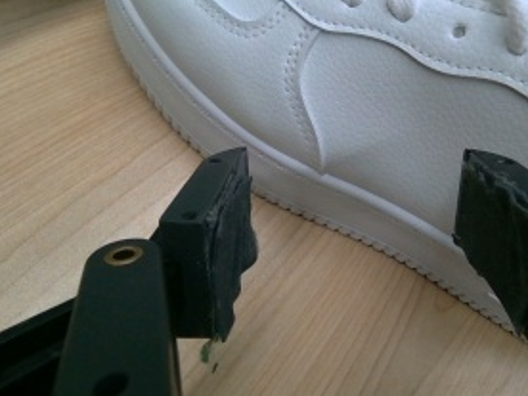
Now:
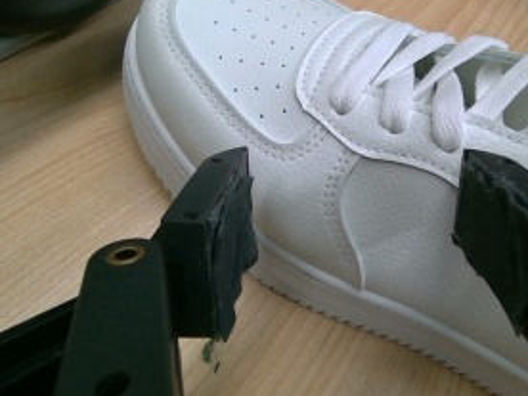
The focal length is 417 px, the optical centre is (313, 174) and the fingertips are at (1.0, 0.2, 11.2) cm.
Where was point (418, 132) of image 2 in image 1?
[374, 4]
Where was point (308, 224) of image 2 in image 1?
[270, 101]
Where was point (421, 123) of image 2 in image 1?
out of view
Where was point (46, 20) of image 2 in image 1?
out of view
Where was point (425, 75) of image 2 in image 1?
out of view
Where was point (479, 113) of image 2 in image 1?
out of view
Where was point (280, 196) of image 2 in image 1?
[243, 73]
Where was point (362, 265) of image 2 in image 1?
[321, 142]
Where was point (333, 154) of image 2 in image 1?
[294, 29]
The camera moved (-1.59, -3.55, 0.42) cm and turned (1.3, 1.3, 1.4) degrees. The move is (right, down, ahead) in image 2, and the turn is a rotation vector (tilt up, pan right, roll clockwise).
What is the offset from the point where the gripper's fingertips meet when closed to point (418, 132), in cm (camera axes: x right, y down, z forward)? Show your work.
Same point in image 1: (374, 4)
Lens distortion: small
Without the rotation = (374, 4) rotated by (-1.3, -1.3, -1.4) degrees = (360, 14)
Disparity in y = 14 - 132 = -118 px
Pixels from centre = 14 - 174 = -160 px
Depth = (focal length × move down - pixels from centre × move ahead) / disparity = (417 × (-3.55) - (-160) × 0.42) / (-118) = (-1480.35 - (-67.2)) / (-118) = -1413.15 / (-118) = 12.0 cm
Right of the camera = (x - centre x) × depth / focal length = (418 - 313) × 12.0 / 417 = 3.0 cm
Down from the camera = (y - centre y) × depth / focal length = (132 - 174) × 12.0 / 417 = -1.2 cm
From the fingertips = (right, down, depth) - fingertips = (3.0, -1.2, 12.0) - (1.0, 0.2, 11.2) = (2.0, -1.4, 0.8) cm
If I closed now, would that point be between the fingertips? maybe
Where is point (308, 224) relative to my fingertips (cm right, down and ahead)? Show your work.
Same point in image 1: (270, 101)
Lens distortion: small
Without the rotation = (270, 101) rotated by (-1.3, -1.3, -1.4) degrees = (259, 112)
Disparity in y = 112 - 224 = -112 px
Pixels from centre = 112 - 174 = -62 px
Depth = (focal length × move down - pixels from centre × move ahead) / disparity = (417 × (-3.55) - (-62) × 0.42) / (-112) = (-1480.35 - (-26.04)) / (-112) = -1454.31 / (-112) = 13.0 cm
Right of the camera = (x - centre x) × depth / focal length = (308 - 313) × 13.0 / 417 = -0.2 cm
Down from the camera = (y - centre y) × depth / focal length = (224 - 174) × 13.0 / 417 = 1.6 cm
From the fingertips = (right, down, depth) - fingertips = (-0.2, 1.6, 13.0) - (1.0, 0.2, 11.2) = (-1.2, 1.4, 1.8) cm
If I closed now, would that point be between the fingertips? no
